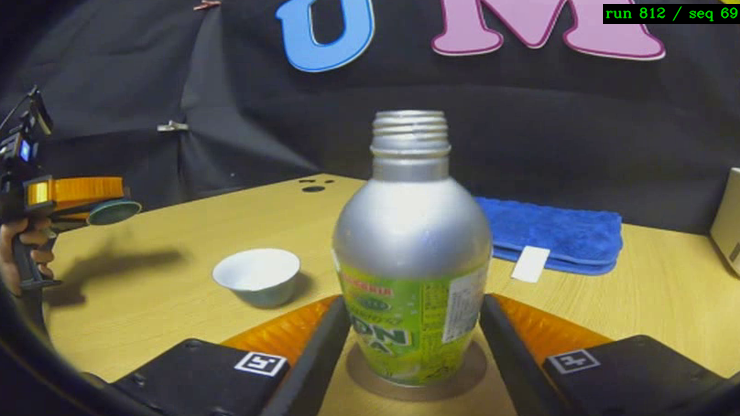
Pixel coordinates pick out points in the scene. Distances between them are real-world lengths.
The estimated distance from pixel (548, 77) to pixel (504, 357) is 42 cm.
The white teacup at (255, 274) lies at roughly 26 cm from the camera.
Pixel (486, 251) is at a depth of 10 cm.
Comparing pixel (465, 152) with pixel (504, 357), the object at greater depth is pixel (465, 152).
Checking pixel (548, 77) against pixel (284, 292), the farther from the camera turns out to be pixel (548, 77).
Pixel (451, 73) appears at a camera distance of 40 cm.
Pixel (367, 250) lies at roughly 10 cm from the camera.
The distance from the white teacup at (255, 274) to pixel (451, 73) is 44 cm.
